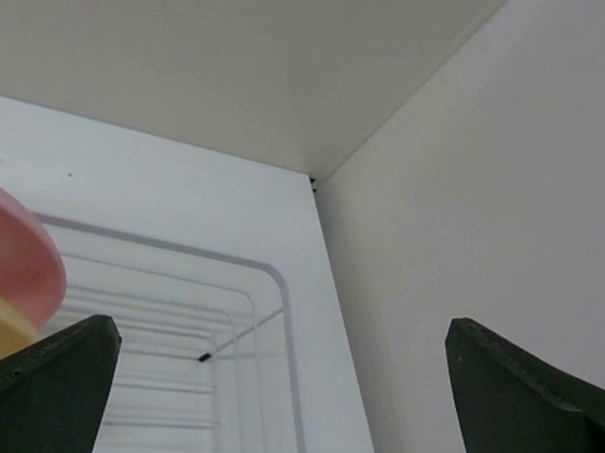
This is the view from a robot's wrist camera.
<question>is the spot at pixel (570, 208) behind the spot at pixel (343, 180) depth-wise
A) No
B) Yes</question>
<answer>A</answer>
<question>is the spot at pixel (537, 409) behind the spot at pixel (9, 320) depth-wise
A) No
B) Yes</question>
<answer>A</answer>
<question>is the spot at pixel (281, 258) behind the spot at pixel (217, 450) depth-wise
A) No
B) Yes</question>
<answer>B</answer>
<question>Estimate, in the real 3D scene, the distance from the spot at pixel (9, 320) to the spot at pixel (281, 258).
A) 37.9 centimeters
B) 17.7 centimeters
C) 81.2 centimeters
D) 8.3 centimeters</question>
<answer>A</answer>
